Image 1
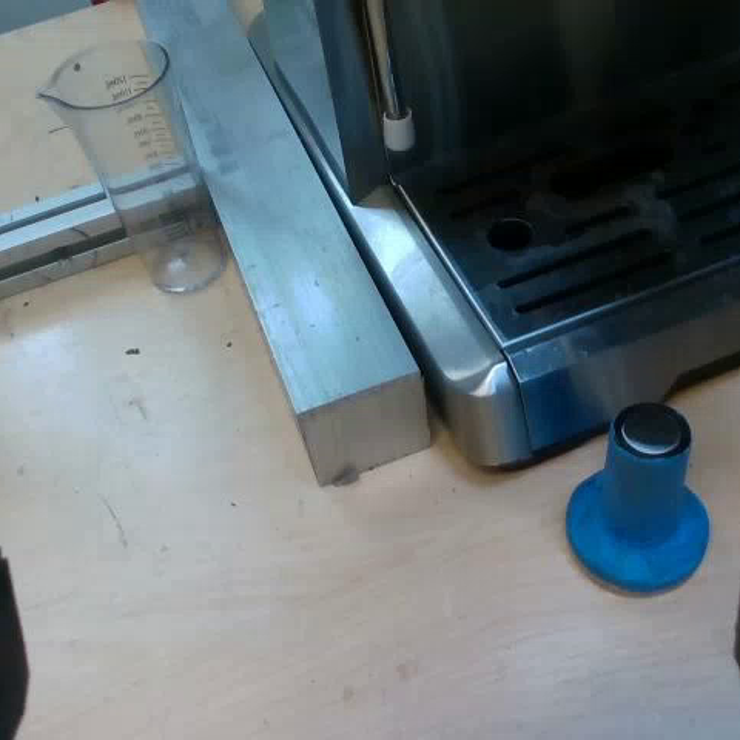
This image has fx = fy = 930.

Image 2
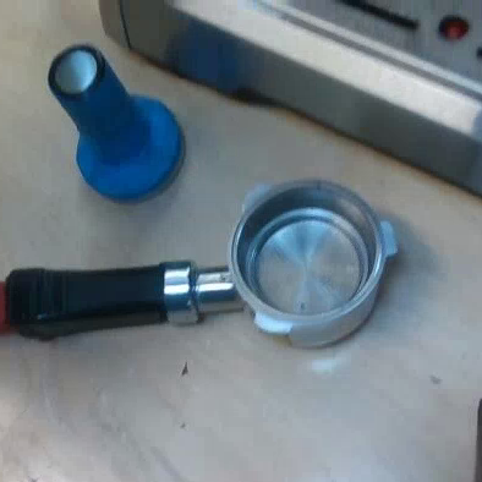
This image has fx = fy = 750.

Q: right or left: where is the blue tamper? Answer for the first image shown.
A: right
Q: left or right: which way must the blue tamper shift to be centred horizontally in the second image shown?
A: right
